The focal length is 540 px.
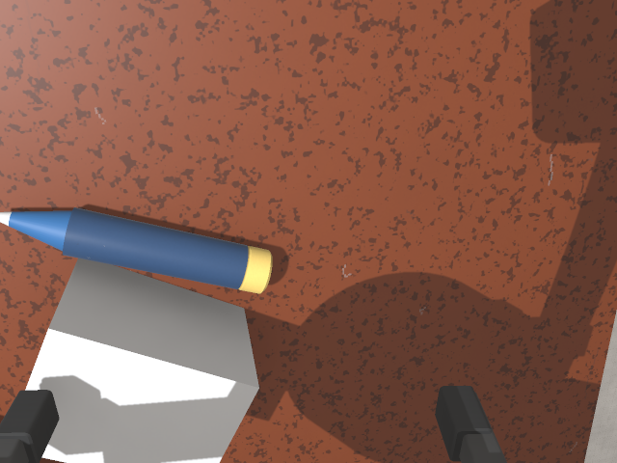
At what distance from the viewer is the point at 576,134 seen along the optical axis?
214 mm

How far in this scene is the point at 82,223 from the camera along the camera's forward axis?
17.3 cm

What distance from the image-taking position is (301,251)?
20.9 cm

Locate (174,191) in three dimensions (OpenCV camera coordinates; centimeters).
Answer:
(-4.8, -1.4, 18.9)

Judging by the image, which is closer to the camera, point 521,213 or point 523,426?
point 521,213

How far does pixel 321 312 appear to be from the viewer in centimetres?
22.2

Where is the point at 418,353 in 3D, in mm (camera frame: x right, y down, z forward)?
(49, 54, 241)

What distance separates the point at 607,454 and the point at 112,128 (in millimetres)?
2022

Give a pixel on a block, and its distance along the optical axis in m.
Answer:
[143,370], 0.158 m

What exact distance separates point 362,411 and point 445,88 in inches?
5.70

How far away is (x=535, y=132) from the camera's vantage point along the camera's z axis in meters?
0.210

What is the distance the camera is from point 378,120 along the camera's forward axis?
195 millimetres

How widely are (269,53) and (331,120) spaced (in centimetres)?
3.2

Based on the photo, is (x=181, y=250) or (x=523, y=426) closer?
(x=181, y=250)

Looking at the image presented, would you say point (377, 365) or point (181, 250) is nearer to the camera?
point (181, 250)

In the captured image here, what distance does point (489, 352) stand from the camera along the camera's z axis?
0.816 feet

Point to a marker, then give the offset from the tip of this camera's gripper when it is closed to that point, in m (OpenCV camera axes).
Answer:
(146, 247), offset (-0.037, -0.043, 0.028)

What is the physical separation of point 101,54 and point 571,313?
222 millimetres

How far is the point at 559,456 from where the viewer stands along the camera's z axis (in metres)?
0.286
